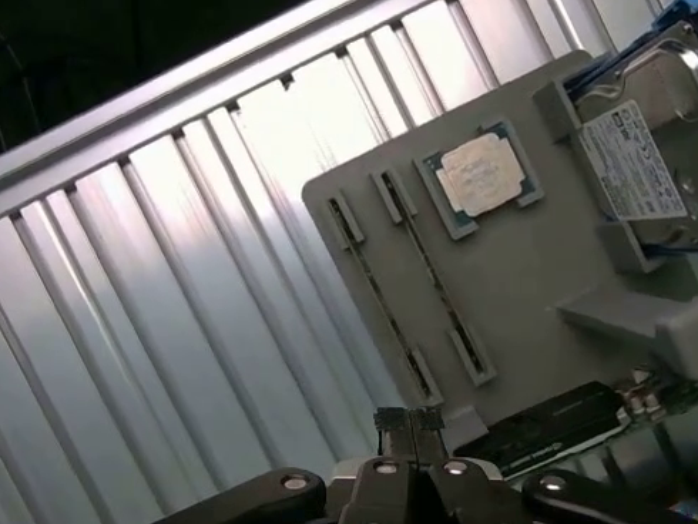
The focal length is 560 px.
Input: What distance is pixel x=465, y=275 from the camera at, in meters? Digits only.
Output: 0.357
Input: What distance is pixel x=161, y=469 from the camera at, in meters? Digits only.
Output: 0.376
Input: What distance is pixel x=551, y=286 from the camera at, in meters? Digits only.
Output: 0.356
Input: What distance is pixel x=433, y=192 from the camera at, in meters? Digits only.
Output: 0.345
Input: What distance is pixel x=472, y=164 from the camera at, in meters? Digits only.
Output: 0.342
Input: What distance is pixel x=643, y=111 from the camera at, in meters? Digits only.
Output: 0.255
